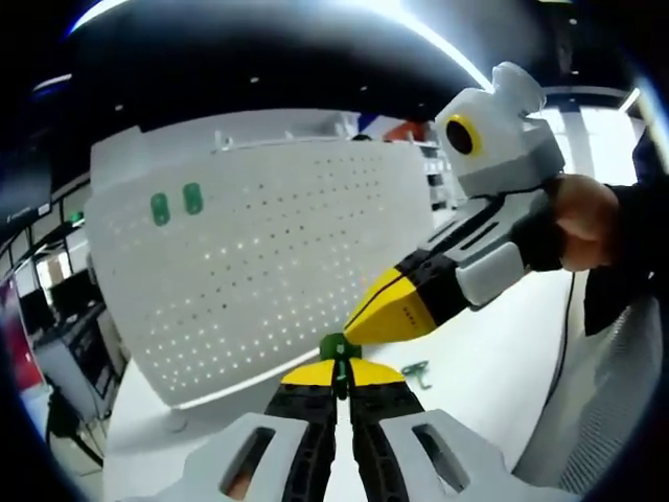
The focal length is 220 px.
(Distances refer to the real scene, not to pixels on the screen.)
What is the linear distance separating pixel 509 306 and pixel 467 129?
0.425 meters

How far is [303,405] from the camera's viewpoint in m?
0.063

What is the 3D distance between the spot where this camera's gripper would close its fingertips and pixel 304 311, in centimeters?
25.4

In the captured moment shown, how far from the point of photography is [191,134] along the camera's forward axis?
1.999 meters

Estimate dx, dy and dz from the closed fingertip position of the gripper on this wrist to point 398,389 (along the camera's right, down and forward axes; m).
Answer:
(0.026, 0.001, -0.053)

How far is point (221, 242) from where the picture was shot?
283 mm

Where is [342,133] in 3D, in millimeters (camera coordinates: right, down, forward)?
(52, -1512, 2451)

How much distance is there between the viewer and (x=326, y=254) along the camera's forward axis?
1.251ft

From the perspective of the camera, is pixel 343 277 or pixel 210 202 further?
pixel 343 277

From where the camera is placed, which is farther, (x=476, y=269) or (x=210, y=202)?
(x=210, y=202)

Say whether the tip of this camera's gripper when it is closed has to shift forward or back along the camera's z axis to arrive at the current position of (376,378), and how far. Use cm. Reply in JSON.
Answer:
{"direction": "back", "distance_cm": 4.2}

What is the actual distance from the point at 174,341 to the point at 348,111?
12.803 feet

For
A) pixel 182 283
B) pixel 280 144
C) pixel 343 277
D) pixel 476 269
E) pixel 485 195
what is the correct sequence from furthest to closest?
1. pixel 343 277
2. pixel 280 144
3. pixel 182 283
4. pixel 485 195
5. pixel 476 269

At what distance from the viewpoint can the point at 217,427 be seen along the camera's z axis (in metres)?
0.222

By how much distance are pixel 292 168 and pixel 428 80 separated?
12.126ft

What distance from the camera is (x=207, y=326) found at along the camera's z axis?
278mm

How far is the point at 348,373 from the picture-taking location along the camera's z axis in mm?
101

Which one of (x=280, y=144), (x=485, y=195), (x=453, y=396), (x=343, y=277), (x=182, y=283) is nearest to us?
(x=485, y=195)

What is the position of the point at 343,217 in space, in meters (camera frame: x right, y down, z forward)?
(0.009, -0.069, 0.393)

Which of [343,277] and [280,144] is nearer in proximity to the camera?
[280,144]

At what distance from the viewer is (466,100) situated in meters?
0.083

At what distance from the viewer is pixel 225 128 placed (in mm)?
2223

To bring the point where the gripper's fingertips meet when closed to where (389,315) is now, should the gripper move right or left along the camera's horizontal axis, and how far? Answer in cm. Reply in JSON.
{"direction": "right", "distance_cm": 2.6}

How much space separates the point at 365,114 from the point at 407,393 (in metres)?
4.210

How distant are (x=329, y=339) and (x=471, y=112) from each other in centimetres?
15.0

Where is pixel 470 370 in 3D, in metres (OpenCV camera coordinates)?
(0.195, 0.168, 0.251)

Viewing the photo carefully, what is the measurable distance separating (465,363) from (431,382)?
0.064m
